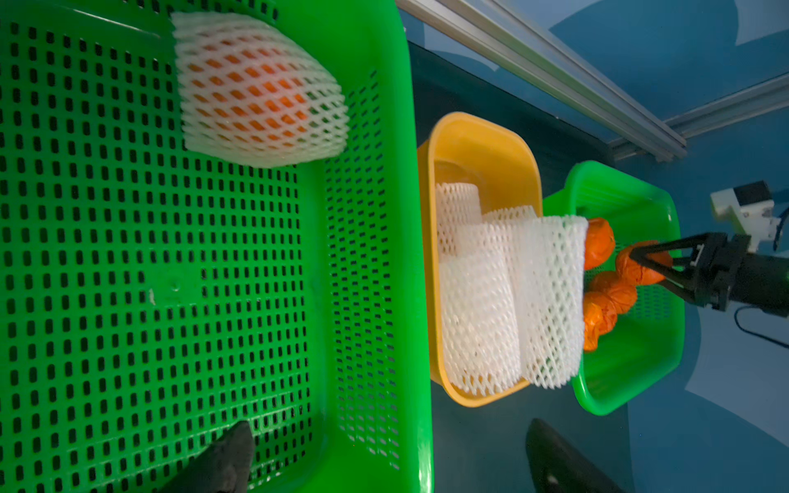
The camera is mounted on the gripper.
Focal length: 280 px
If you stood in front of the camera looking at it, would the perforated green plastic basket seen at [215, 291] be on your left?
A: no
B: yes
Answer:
A
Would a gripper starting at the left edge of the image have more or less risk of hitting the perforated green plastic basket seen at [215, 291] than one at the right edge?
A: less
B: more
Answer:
B
